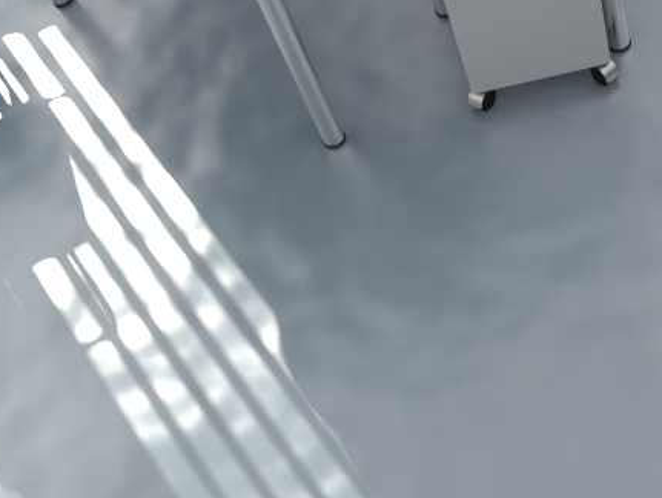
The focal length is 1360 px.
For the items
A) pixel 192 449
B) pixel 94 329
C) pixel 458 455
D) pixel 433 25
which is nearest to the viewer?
pixel 458 455

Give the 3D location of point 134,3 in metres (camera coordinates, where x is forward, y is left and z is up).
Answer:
(3.98, 0.56, 0.70)

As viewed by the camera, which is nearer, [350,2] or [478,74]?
[478,74]

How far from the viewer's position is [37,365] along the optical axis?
339 cm

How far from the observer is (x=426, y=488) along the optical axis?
9.59ft

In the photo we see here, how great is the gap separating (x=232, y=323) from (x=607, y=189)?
0.95 metres

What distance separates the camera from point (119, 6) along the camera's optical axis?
13.1ft

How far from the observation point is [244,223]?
3448 mm

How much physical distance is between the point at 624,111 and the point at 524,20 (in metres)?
0.36

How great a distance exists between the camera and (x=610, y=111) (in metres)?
3.32

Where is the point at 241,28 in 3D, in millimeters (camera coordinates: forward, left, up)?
(3816, 242, 606)

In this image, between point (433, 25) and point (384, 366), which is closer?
point (384, 366)

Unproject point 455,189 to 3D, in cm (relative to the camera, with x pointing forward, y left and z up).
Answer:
(332, -30, 14)

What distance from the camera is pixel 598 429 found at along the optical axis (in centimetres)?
288

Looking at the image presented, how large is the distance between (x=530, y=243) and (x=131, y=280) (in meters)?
1.00

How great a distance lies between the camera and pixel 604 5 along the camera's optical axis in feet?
10.8

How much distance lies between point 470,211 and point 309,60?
523mm

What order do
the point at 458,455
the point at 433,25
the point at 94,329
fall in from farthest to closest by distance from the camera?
the point at 433,25
the point at 94,329
the point at 458,455

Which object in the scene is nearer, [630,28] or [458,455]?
[458,455]

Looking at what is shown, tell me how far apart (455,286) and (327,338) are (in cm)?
32

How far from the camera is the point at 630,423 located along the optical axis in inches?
113

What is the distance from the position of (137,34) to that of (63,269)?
2.52 ft

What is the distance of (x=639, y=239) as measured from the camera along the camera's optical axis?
10.2ft
